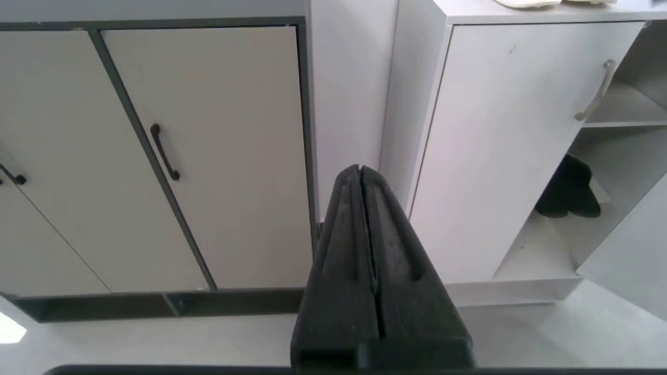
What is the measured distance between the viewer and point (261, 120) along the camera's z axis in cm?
51.2

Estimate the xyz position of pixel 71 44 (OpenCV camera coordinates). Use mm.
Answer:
(-325, -185, 413)

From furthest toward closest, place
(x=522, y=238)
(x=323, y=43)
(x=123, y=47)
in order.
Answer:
(x=522, y=238), (x=323, y=43), (x=123, y=47)

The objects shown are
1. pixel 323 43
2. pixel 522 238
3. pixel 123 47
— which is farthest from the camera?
pixel 522 238

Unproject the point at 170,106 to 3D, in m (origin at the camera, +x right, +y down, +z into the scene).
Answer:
(-0.236, -0.125, 0.486)

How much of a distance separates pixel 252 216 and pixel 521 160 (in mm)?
486

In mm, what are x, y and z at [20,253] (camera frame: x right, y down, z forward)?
(-621, 120, 660)

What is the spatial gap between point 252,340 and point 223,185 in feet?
1.525

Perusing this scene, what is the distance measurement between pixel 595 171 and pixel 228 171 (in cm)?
80.5

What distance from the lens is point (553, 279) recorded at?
829mm

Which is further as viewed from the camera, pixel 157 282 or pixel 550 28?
pixel 157 282

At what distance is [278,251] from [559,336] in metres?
0.752

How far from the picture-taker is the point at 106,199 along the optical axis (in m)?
0.582

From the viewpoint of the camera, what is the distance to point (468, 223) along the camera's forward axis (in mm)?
673

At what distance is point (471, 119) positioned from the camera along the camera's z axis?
511 millimetres

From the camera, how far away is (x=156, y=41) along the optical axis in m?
0.425

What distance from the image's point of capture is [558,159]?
0.575 meters

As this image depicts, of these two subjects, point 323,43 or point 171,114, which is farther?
point 323,43

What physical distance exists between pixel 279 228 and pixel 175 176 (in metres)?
0.211

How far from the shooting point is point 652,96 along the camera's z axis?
24.49 inches

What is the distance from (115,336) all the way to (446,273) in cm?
83.9

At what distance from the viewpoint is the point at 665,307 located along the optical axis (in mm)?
721
